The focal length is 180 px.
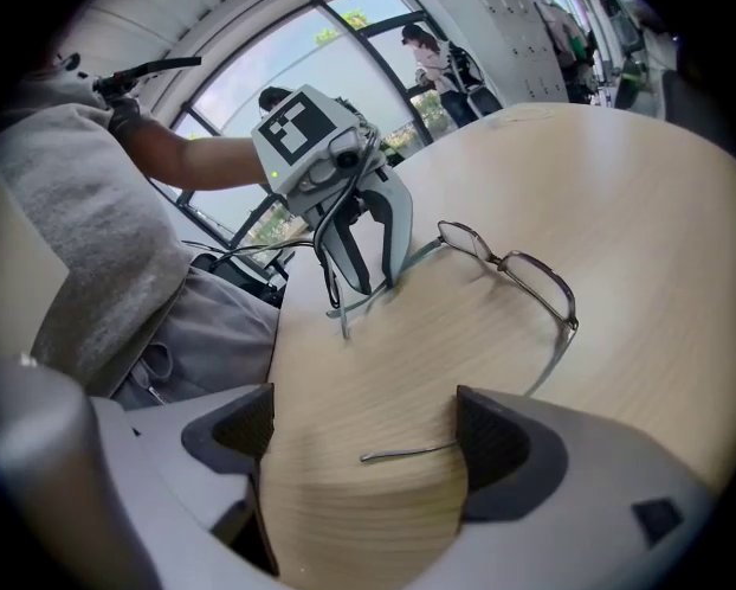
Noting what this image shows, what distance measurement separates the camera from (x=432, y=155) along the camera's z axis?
355mm

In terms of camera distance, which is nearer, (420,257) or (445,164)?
(420,257)

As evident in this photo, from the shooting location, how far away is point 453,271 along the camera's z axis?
151 mm

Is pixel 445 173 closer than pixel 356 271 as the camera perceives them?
No

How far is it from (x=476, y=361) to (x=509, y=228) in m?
0.13

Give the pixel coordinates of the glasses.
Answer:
(507,269)

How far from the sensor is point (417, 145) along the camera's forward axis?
177.6 cm

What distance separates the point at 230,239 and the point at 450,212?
97.97 inches

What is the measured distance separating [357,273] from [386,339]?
6.8cm

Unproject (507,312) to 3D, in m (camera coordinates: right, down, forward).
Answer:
(0.094, 0.011, 0.103)

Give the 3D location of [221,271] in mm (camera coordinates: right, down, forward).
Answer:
(-1166, -192, 1189)

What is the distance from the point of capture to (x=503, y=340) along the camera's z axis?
95mm

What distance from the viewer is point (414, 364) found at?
4.90 inches

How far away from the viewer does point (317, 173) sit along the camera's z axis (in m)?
0.14

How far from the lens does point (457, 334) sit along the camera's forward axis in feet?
0.39

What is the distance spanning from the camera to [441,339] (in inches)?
4.85

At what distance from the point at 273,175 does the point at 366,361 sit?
18.4 cm
